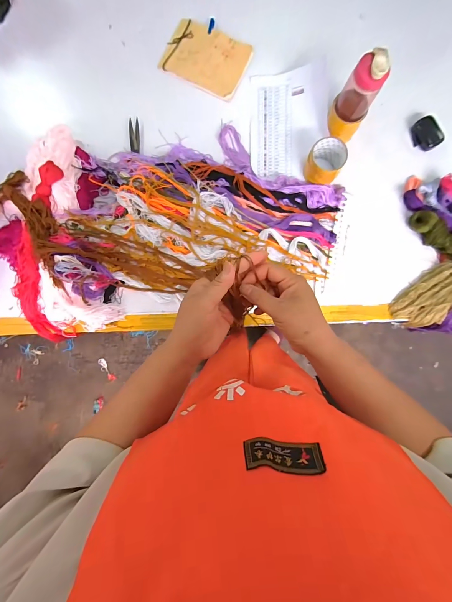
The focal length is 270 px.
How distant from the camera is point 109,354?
4.363 feet

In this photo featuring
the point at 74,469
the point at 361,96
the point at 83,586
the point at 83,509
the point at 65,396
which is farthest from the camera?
the point at 65,396

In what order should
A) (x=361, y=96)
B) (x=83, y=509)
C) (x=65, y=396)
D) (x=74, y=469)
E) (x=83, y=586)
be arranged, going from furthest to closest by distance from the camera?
1. (x=65, y=396)
2. (x=361, y=96)
3. (x=74, y=469)
4. (x=83, y=509)
5. (x=83, y=586)

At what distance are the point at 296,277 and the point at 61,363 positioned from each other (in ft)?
4.55

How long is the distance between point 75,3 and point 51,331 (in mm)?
892

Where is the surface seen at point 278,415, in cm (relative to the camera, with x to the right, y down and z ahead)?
(4.7, 10.3, 24.1)

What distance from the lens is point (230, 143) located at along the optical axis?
69.5cm

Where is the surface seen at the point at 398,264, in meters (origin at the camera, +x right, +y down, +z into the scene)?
(0.442, -0.094, 0.689)

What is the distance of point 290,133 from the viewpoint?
2.289 ft

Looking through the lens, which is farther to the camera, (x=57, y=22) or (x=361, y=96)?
(x=57, y=22)

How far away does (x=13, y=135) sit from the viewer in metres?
0.72

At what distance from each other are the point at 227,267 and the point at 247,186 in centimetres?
40.6

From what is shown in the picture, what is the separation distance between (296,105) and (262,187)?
25.0 cm

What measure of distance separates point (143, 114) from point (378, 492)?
87.0 centimetres

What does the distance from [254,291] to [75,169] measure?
1.944 feet

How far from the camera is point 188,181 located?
0.64 metres

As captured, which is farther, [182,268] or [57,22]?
[57,22]

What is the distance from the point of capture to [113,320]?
2.170 ft

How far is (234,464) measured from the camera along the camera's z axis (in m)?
0.20

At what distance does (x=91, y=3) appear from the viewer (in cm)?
72.9

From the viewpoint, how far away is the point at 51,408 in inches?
53.14

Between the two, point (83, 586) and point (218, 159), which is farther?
point (218, 159)

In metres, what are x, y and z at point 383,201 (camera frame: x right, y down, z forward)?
(0.407, -0.257, 0.692)
